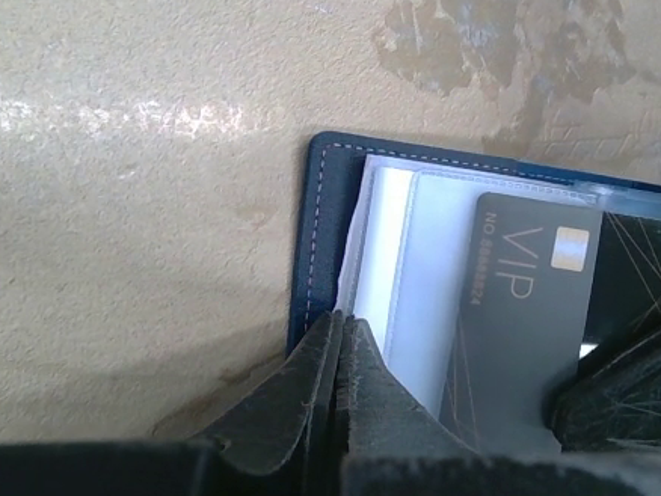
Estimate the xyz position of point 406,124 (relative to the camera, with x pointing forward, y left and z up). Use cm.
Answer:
(16.4, -2.2, 3.5)

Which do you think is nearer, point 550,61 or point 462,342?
point 462,342

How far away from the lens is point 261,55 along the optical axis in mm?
138

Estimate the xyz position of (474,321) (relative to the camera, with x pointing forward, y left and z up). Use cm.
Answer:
(15.3, -3.8, -1.9)

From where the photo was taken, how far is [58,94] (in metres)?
0.116

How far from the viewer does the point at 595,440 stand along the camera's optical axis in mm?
140

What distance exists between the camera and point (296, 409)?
89 mm

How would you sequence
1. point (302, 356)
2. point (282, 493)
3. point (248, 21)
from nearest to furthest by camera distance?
point (282, 493)
point (302, 356)
point (248, 21)

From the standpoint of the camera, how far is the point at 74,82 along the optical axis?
4.61 inches

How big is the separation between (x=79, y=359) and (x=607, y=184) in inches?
5.49

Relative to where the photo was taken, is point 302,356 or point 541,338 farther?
point 541,338

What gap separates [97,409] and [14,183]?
4.8 centimetres

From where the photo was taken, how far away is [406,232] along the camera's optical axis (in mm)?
150

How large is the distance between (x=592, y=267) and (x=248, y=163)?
92 mm

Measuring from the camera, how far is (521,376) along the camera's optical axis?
15.3 cm

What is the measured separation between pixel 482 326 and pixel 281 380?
7.0cm

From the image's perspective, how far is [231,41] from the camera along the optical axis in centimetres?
13.4

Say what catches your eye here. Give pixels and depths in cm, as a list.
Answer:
- card holder [310,229]: 14.7 cm
- black VIP card [522,306]: 15.1 cm
